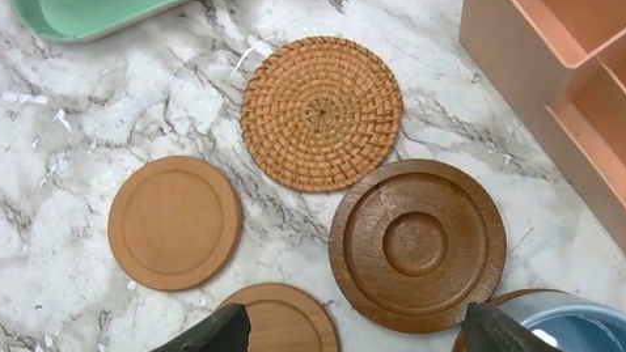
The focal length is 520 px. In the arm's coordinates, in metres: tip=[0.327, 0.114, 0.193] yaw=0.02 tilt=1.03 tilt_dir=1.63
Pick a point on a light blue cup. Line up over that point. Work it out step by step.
Light blue cup: at (600, 335)
Spot straight below the gripper: (383, 320)
Error right in the image ≈ 0.124 m
Error up in the image ≈ -0.010 m
Image right, in the arm's axes = (cos(yaw), sin(yaw)) = (cos(0.02), sin(0.02)) = (1.000, 0.020)
Image up, in the arm's axes = (-sin(yaw), cos(yaw)) = (-0.020, 1.000)
Move = error right · image right + error up · image up = 0.124 · (1.000, 0.020) + (-0.010) · (-0.020, 1.000) = (0.124, -0.008) m
Goal = tip + move = (0.327, 0.114) + (0.124, -0.008) = (0.451, 0.106) m
Length of the move = √(0.124² + (-0.008)²) = 0.124 m
Already lined up (within 0.02 m)? 0.124 ≥ 0.02, so no
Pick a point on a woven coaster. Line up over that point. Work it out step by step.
Woven coaster: at (322, 104)
Spot straight below the gripper: (383, 320)
Error right in the image ≈ -0.039 m
Error up in the image ≈ 0.142 m
Image right, in the arm's axes = (cos(yaw), sin(yaw)) = (cos(0.02), sin(0.02)) = (1.000, 0.020)
Image up, in the arm's axes = (-sin(yaw), cos(yaw)) = (-0.020, 1.000)
Move = error right · image right + error up · image up = -0.039 · (1.000, 0.020) + 0.142 · (-0.020, 1.000) = (-0.042, 0.141) m
Goal = tip + move = (0.327, 0.114) + (-0.042, 0.141) = (0.285, 0.255) m
Length of the move = √((-0.042)² + 0.141²) = 0.147 m
Already lined up (within 0.02 m)? 0.147 ≥ 0.02, so no
